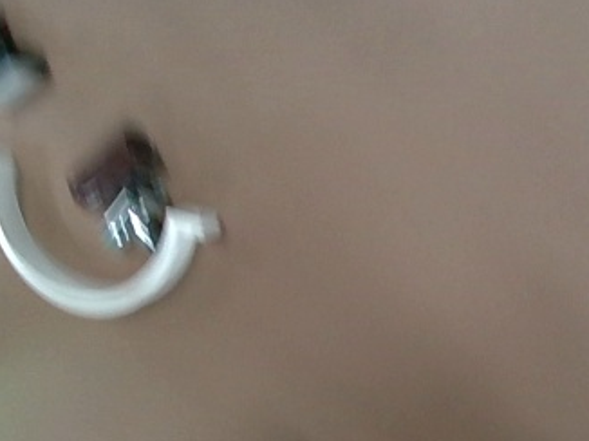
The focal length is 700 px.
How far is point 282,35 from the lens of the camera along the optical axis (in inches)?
18.03

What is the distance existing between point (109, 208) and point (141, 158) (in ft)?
0.152

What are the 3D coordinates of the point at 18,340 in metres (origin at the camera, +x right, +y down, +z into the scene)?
(-0.218, 0.098, 0.598)

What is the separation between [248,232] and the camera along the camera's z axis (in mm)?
496

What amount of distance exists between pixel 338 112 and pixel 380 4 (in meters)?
0.071

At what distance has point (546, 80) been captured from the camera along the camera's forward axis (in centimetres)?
39.8

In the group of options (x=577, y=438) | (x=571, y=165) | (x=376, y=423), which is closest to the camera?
(x=571, y=165)

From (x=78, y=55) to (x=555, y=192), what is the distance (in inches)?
13.34

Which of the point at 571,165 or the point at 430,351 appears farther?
the point at 430,351

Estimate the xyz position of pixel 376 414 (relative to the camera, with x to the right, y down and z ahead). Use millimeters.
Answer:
(58, 137, 486)

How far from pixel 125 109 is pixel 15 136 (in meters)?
0.098

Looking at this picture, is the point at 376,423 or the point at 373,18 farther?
the point at 376,423

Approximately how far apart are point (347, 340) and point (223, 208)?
0.412 feet

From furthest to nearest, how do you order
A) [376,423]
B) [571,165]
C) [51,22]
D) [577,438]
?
[51,22] > [376,423] > [577,438] > [571,165]

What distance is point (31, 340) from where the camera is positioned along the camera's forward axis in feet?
1.944

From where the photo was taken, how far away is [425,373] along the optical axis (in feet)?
1.526

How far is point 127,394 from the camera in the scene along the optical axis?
22.32 inches

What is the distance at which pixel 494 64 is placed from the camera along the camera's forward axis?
1.341 ft

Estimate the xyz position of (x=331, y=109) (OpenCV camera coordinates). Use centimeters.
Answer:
(2.5, -7.1, 45.4)

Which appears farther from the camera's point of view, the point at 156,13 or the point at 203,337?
the point at 203,337

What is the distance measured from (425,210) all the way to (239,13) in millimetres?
174

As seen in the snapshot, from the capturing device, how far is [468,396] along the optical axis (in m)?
0.456

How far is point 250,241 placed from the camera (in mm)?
497
